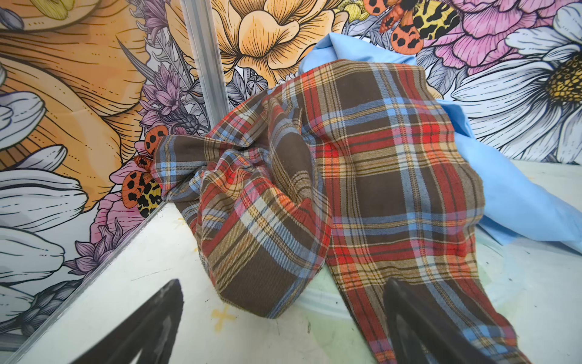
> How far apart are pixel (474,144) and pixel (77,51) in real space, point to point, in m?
approx. 0.437 meters
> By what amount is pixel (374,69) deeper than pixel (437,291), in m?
approx. 0.039 meters
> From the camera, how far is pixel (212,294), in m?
approx. 0.204 meters
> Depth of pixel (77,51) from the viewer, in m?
approx. 0.229 meters
